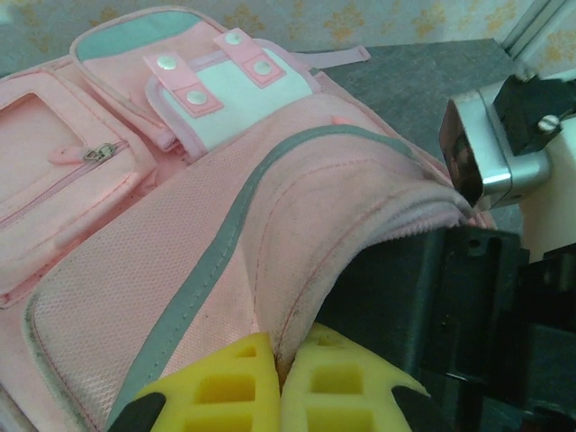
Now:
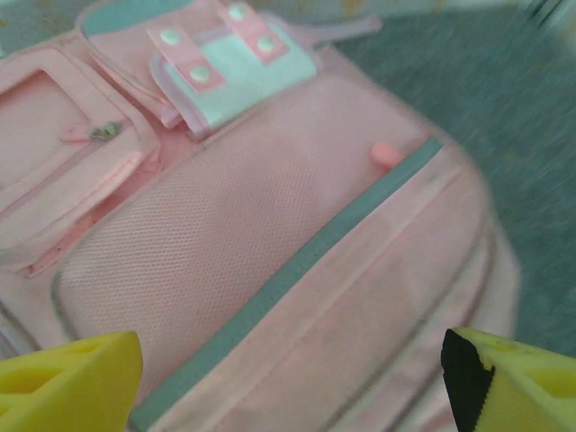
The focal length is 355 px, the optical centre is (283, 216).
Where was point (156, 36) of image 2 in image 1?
[152, 62]
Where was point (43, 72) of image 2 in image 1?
[35, 95]
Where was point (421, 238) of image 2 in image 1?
hidden
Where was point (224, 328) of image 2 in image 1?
hidden
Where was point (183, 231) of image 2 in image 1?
[180, 255]
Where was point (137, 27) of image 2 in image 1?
[133, 52]
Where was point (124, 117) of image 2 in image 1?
[120, 139]
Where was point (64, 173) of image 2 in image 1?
[54, 195]
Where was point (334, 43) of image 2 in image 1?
[325, 71]
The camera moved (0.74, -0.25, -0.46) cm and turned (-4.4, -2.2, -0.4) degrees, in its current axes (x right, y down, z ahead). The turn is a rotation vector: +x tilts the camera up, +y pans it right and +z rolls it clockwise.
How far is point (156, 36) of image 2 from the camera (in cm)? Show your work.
Match in image 1: (152, 62)
Lens distortion: small
Without the rotation = (152, 62) rotated by (4.4, 2.2, 0.4) degrees = (164, 30)
Shift in x = 164 - 156 = 8 px, too small to triangulate
Estimated depth ≈ 23.0 cm
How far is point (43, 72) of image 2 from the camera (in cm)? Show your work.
Match in image 1: (35, 95)
Lens distortion: small
Without the rotation = (35, 95) rotated by (4.4, 2.2, 0.4) degrees = (49, 66)
Shift in x = 49 - 43 = 6 px, too small to triangulate
Estimated depth ≈ 24.7 cm
